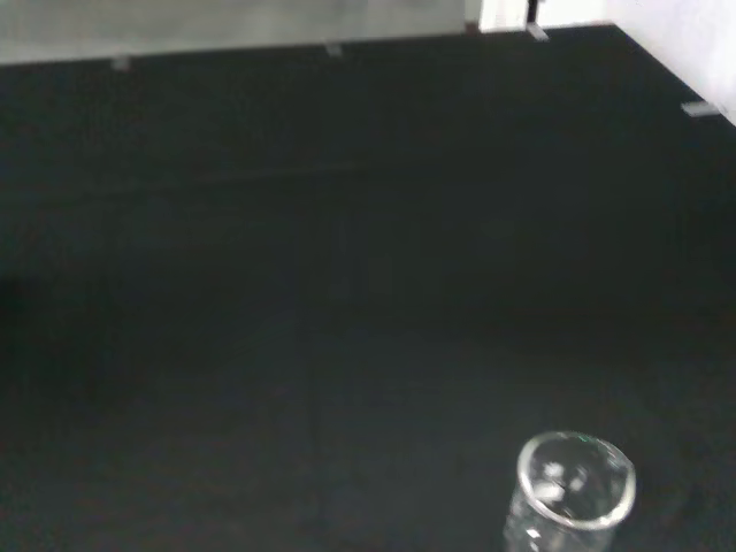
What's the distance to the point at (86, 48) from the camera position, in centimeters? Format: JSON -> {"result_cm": 122.8}
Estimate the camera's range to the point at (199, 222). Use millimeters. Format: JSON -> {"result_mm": 632}
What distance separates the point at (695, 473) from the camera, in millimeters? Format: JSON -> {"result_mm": 436}
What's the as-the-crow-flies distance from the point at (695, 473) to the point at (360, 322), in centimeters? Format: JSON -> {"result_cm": 24.5}
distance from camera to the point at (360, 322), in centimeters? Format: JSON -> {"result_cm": 53.5}
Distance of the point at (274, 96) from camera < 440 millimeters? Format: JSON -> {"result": false}
